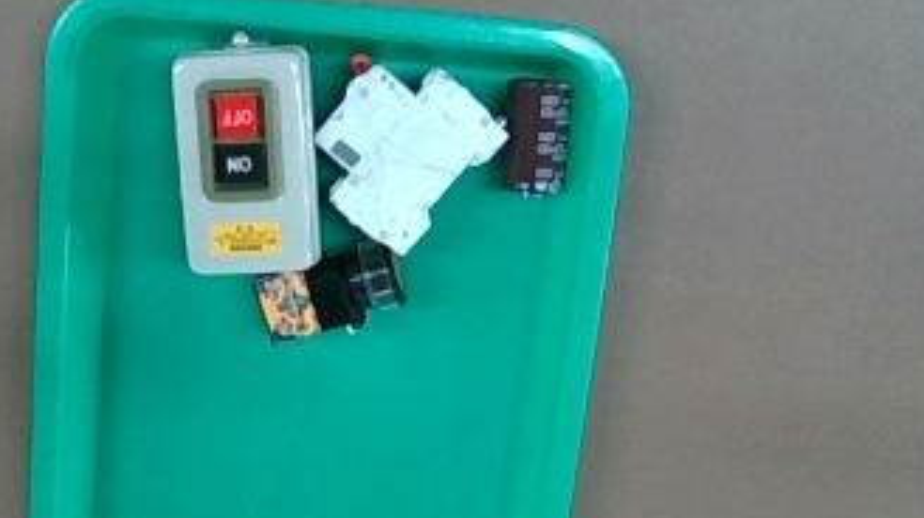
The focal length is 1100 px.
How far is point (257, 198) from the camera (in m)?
0.479
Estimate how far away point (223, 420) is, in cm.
55.5
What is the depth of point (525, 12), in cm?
50.6
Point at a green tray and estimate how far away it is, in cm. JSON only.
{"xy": [336, 505], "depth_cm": 56.3}
